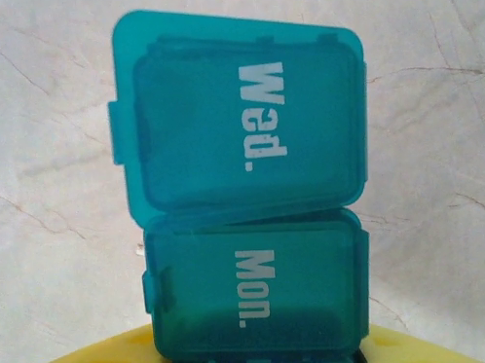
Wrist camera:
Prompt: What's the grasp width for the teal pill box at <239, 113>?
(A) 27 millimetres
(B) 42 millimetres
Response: (B)

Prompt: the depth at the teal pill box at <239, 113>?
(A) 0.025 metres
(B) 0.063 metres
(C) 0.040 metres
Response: (B)

